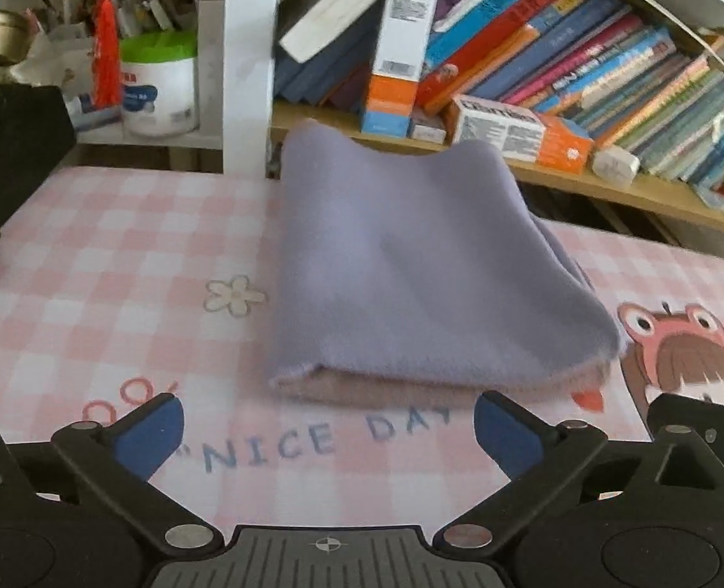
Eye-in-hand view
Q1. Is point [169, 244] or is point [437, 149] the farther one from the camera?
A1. point [437, 149]

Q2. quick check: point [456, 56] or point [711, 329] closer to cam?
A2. point [711, 329]

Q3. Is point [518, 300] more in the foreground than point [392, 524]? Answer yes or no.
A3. no

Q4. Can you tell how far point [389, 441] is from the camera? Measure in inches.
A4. about 8.9 inches

